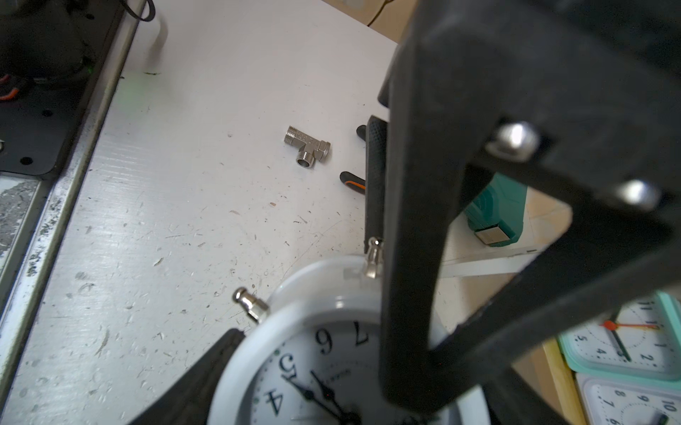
<question>Camera distance of the surface at (276, 238) (mm)? Leave out the unit.</question>
<answer>260</answer>
<question>By how much does the camera's distance to the surface at (192, 92) exceed its distance to the surface at (165, 327) (mm)? Leave out the unit.</question>
<answer>60</answer>
<question>From the camera, how far is the surface at (188, 178) (mm)? Leave out the unit.</question>
<answer>235</answer>
<question>Would the surface at (180, 85) be farther from the viewpoint than the surface at (67, 132)? Yes or no?</question>
<answer>Yes.</answer>
<question>Where along the depth axis is the surface at (518, 228), counting from the camera (mm)? Leave out the unit.</question>
<answer>408</answer>
